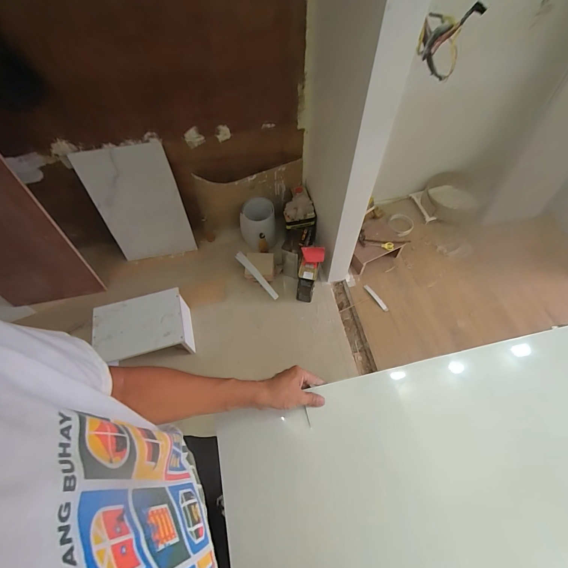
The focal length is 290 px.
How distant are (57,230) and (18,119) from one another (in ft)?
1.422

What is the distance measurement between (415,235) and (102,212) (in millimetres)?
1720

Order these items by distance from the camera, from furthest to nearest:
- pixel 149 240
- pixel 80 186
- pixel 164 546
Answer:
pixel 149 240 > pixel 80 186 > pixel 164 546

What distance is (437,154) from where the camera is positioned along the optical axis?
1.728 m

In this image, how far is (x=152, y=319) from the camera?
52.41 inches

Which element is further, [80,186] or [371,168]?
[80,186]

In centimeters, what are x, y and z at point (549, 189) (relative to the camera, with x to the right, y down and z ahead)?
(148.7, -52.8, 164.7)

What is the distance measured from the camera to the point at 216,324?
1585mm

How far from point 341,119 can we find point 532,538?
1465 mm

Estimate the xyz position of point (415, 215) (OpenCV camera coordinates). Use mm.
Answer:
(800, -419, 1790)

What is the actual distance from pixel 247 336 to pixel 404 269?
3.144ft

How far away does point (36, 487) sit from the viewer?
19.3cm

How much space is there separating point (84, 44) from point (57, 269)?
3.051 feet

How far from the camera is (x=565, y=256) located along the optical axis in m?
1.676

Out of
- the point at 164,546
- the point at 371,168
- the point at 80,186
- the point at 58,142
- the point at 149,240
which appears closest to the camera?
the point at 164,546

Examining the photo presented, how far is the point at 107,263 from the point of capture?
5.322ft

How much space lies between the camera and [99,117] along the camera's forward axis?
1181 millimetres

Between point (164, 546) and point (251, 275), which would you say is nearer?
point (164, 546)

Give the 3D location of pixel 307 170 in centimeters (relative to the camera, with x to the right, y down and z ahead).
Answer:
(12.5, -61.3, 159.4)

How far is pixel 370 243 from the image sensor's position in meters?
1.621

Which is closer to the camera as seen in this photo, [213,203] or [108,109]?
[108,109]

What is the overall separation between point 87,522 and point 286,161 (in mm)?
1511

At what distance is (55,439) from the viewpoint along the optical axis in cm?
22.9
